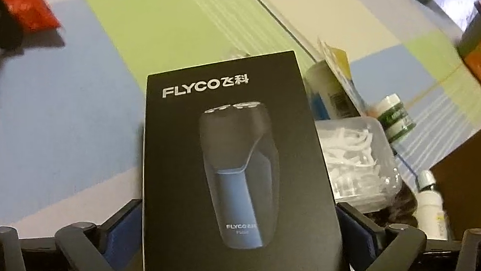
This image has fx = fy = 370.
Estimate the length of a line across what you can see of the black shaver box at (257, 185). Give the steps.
Real size ~ 7.2 cm
Edges: (143, 202), (326, 175)
Size in the image = sqrt((326 - 143)**2 + (202 - 175)**2) = 185 px
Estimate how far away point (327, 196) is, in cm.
12.8
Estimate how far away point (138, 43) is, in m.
0.245
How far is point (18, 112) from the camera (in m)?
0.176
